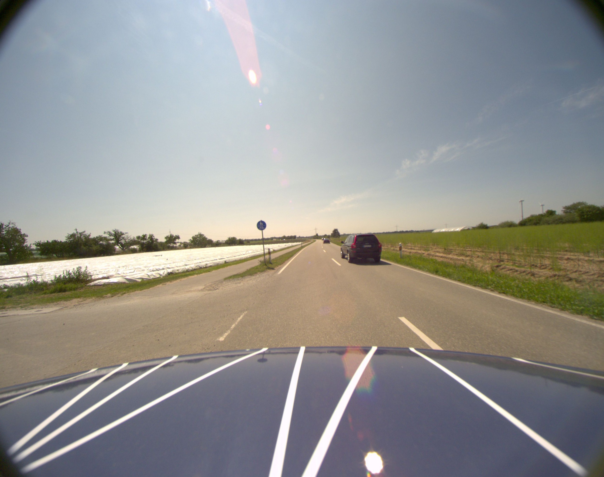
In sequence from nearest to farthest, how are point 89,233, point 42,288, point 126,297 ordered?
point 126,297
point 42,288
point 89,233

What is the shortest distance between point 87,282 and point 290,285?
11.7m

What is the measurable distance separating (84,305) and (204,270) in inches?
366

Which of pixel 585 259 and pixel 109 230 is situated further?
pixel 109 230

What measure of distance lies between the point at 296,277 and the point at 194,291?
4.01 metres

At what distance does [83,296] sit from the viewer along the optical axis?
8340 millimetres

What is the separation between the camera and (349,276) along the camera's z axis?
9143mm

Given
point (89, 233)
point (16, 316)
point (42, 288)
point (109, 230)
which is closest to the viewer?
point (16, 316)

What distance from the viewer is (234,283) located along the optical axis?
8780 millimetres

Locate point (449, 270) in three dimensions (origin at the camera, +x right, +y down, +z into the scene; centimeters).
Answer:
(629, 129, 911)

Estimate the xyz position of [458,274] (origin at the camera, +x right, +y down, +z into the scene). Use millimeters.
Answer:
(5723, 1225, 7834)

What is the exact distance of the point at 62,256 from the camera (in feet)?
185

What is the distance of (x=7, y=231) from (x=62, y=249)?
32.5 ft

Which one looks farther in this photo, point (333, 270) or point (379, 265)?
point (379, 265)

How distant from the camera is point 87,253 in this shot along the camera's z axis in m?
62.1

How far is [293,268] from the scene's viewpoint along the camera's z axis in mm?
12333

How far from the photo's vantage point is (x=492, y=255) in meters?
14.6

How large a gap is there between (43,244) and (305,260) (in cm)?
7653

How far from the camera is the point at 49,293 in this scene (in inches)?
342

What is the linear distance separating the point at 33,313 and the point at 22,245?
69.7 meters

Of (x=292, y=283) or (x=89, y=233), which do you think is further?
(x=89, y=233)

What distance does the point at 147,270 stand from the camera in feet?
59.0

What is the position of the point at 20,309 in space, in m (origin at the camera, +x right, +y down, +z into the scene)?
(-9.32, 2.27, 7.00)
